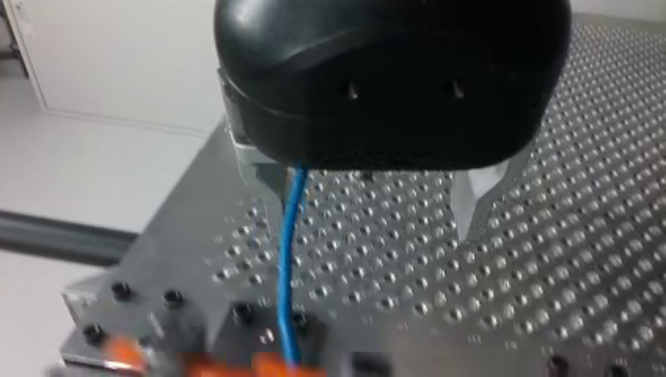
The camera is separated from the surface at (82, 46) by 1467mm.
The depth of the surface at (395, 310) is 280mm.
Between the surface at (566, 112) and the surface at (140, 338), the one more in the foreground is the surface at (140, 338).
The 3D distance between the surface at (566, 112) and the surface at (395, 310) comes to 331mm.
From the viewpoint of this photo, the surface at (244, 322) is 259mm away.
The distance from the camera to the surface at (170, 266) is 293mm.
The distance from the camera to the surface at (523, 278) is 307mm.
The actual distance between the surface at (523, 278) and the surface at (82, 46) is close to 1556mm.
